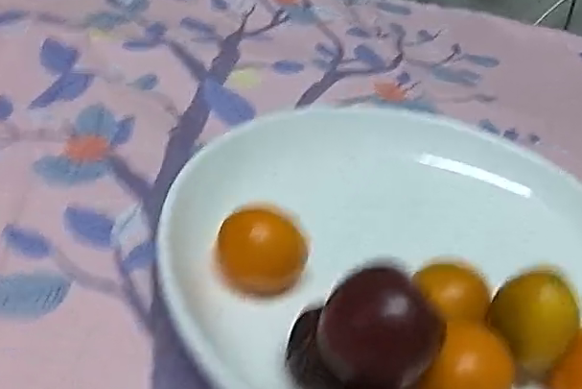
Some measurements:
If I push the white plate at 403,185 from its right side, will it move toward the centre or away from the centre of the photo?

Toward the centre

If the robot turned its wrist camera as little as possible so that the dark red round fruit at 382,332 ended up dead centre, would it turn left or right?

Right

